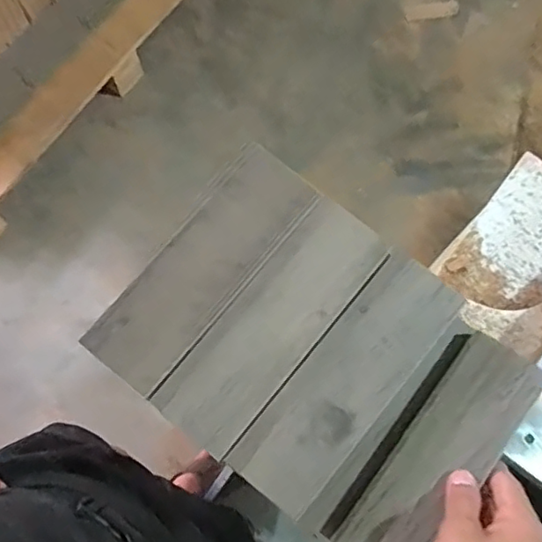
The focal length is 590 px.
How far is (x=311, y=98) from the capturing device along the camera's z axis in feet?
4.923

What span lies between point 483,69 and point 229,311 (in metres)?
1.349

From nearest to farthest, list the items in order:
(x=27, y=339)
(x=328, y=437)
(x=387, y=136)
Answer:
(x=328, y=437), (x=27, y=339), (x=387, y=136)

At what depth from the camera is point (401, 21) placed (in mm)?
1564

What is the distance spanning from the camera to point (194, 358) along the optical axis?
16.59 inches

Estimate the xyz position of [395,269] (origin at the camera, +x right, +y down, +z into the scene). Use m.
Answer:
(0.093, 0.000, 0.441)

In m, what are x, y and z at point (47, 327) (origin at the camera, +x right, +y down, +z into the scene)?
(-0.518, 0.134, 1.357)

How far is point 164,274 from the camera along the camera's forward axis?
433mm

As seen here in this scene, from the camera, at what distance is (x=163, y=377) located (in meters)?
0.414

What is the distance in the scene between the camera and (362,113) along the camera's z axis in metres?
1.487

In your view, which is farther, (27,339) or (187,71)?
(187,71)

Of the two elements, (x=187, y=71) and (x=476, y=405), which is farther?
(x=187, y=71)

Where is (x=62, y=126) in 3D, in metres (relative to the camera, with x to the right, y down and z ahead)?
(-0.501, -0.343, 1.456)

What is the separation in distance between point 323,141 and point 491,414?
1131 millimetres

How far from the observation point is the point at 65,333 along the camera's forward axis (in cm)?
134.7

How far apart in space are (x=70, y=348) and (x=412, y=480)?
107.1cm

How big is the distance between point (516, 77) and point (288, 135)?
0.595 meters

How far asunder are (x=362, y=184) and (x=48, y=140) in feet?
2.501

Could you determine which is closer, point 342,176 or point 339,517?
point 339,517

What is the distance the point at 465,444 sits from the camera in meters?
0.431

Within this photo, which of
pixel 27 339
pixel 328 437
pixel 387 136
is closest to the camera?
pixel 328 437

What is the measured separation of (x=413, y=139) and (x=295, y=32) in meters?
0.401

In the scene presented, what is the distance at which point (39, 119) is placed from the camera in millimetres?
1449
